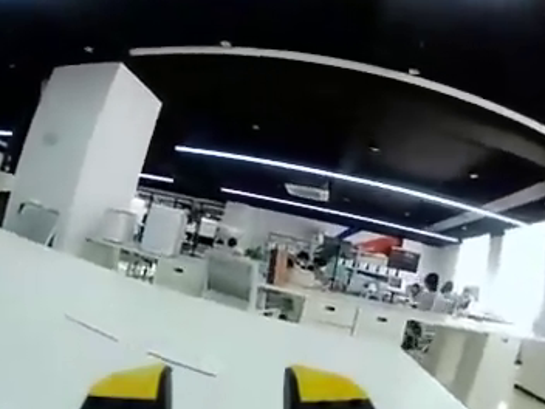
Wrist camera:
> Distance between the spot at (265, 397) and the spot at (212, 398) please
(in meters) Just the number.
0.081
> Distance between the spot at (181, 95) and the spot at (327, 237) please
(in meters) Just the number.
2.812
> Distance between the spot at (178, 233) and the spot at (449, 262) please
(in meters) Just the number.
4.429
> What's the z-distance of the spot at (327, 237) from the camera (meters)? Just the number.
4.729
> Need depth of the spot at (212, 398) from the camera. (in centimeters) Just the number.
34.9
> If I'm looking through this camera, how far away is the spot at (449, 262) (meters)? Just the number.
4.845
